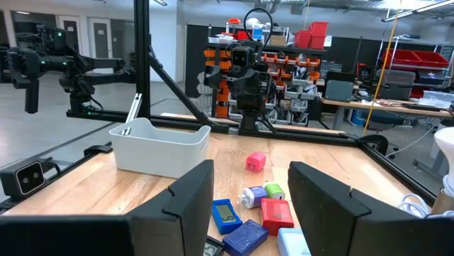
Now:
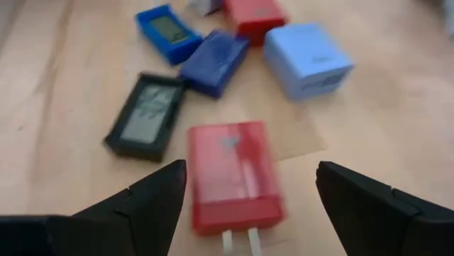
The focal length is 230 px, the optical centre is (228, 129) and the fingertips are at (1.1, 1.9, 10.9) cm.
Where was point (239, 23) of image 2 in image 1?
[264, 219]
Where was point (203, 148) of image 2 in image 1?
out of view
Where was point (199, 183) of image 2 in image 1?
out of view
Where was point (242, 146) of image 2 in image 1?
out of view
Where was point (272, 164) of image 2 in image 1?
out of view
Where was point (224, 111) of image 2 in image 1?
out of view
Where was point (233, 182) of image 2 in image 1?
out of view
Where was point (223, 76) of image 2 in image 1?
[247, 248]
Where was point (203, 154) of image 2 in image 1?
out of view
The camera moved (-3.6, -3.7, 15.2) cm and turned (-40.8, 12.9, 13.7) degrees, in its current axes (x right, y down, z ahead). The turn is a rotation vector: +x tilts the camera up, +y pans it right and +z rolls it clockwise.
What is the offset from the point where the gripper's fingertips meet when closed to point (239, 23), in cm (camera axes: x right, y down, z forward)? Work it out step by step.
Same point in image 1: (264, 219)
Lens distortion: small
Corrected for the turn = (264, 219) rotated by (40.8, -12.9, -13.7) degrees = (210, 44)
Disparity in x = 210 - 239 = -29 px
Pixels from centre = 210 - 228 = -18 px
Depth = (focal length * move right - pixels from centre * move ahead) / disparity = (230 * (-3.6) - (-18) * 15.2) / (-29) = (-828 - (-273.6)) / (-29) = -554.4 / (-29) = 19.1 cm
Right of the camera = (x - centre x) * depth / focal length = (239 - 228) * 19.1 / 230 = 0.9 cm
Down from the camera = (y - centre y) * depth / focal length = (23 - 129) * 19.1 / 230 = -8.8 cm
From the fingertips = (right, down, depth) - fingertips = (0.9, -8.8, 19.1) - (1.1, 1.9, 10.9) = (-0.2, -10.7, 8.2) cm
Between the fingers? no
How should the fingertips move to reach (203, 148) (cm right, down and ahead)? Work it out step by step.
Same point in image 1: out of view, so can't triangulate
Estimated depth ~ 12.9 cm
Right of the camera = (x - centre x) * depth / focal length = (203 - 228) * 12.9 / 230 = -1.4 cm
Down from the camera = (y - centre y) * depth / focal length = (148 - 129) * 12.9 / 230 = 1.1 cm
From the fingertips = (right, down, depth) - fingertips = (-1.4, 1.1, 12.9) - (1.1, 1.9, 10.9) = (-2.5, -0.8, 2.0) cm
Between the fingers? no
